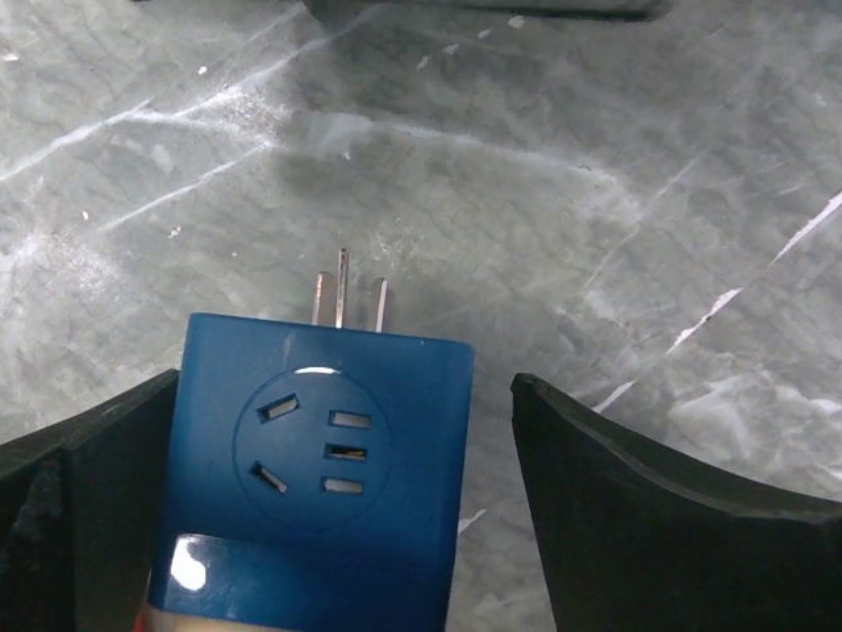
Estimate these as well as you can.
The side-to-side move that centers the gripper on the blue plug is 0.005 m left.
The distance from the camera to the blue plug is 0.109 m.
